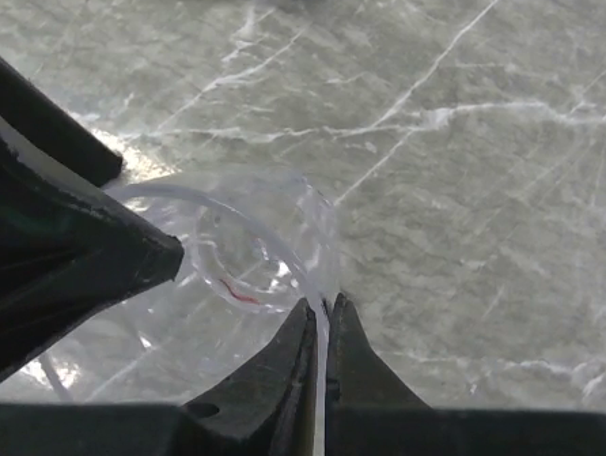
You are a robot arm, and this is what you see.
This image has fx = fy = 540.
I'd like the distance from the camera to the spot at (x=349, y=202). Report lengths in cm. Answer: 34.9 cm
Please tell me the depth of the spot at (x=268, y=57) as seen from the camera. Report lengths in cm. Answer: 35.2 cm
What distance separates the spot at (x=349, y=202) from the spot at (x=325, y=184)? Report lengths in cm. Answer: 2.0 cm
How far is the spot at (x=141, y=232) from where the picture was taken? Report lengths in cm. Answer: 13.9 cm
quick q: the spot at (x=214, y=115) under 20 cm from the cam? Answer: no
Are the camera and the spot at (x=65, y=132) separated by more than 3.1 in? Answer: yes
